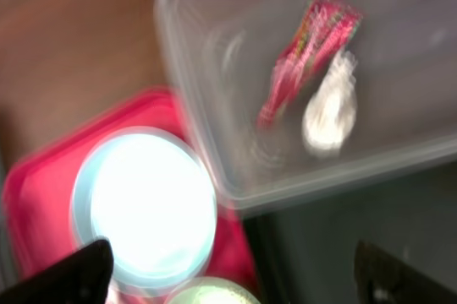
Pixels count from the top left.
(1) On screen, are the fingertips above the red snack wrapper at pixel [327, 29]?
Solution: No.
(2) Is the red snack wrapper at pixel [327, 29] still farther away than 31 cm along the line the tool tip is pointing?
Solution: No.
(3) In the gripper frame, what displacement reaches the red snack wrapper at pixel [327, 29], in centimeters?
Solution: Right: 9.1 cm, up: 6.9 cm, forward: 21.8 cm.
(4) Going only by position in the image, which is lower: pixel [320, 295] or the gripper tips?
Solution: Pixel [320, 295].
